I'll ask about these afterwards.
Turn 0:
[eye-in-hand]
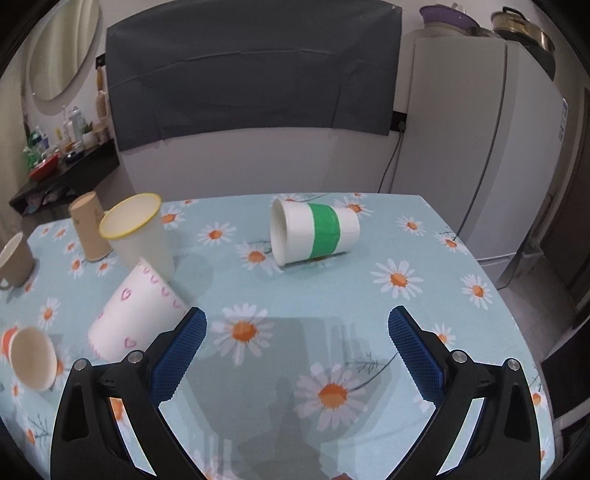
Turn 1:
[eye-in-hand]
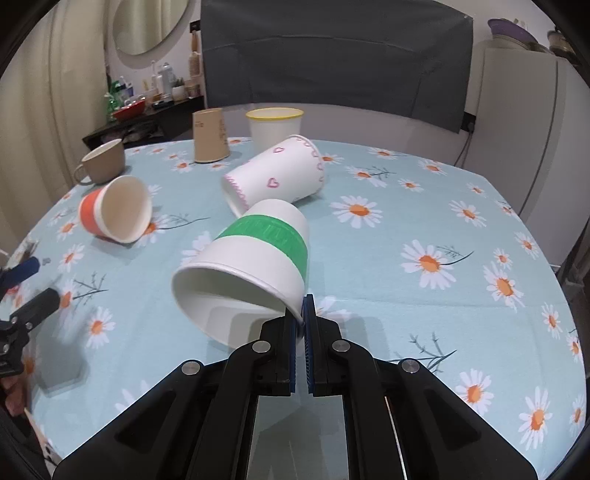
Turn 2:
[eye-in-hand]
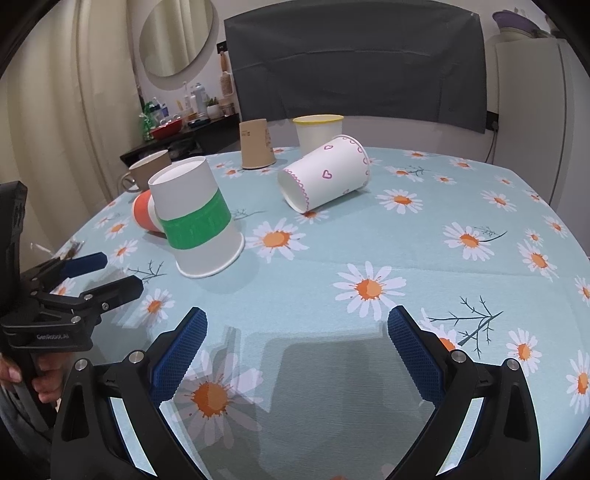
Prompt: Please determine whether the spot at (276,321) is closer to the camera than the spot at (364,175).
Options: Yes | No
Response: Yes

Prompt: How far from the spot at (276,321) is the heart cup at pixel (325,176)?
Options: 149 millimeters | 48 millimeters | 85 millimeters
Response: 149 millimeters

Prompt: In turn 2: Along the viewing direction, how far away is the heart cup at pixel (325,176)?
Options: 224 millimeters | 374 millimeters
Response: 224 millimeters

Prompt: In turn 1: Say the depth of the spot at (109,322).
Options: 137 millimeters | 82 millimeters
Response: 137 millimeters

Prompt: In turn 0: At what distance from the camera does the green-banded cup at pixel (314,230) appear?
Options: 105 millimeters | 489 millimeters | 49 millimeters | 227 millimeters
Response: 227 millimeters

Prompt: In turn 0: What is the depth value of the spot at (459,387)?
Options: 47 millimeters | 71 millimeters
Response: 47 millimeters

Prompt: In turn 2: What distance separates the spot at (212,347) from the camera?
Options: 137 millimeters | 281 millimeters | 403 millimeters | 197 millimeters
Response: 137 millimeters

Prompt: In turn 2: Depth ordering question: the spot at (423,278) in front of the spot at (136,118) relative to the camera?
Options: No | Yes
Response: Yes

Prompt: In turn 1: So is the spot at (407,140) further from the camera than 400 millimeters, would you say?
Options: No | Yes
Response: Yes

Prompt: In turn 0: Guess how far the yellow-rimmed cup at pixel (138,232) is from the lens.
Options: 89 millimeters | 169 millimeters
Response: 169 millimeters

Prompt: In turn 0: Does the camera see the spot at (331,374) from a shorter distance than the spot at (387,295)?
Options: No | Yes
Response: Yes

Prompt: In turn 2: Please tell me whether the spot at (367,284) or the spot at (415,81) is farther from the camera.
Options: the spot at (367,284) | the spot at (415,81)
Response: the spot at (415,81)

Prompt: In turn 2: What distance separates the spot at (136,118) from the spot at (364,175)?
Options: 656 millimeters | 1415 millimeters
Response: 1415 millimeters

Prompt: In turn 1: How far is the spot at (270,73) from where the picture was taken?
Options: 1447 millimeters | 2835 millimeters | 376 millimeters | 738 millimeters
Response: 738 millimeters

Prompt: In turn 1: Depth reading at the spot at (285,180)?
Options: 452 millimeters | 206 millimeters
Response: 206 millimeters

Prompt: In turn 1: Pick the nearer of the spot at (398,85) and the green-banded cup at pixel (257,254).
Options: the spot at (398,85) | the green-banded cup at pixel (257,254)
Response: the green-banded cup at pixel (257,254)

